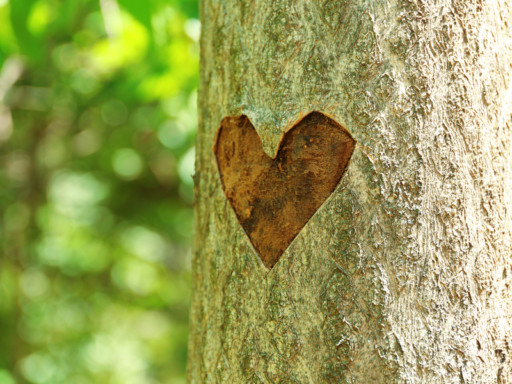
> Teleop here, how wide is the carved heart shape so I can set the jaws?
About 9.5cm
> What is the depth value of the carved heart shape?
About 42.0cm
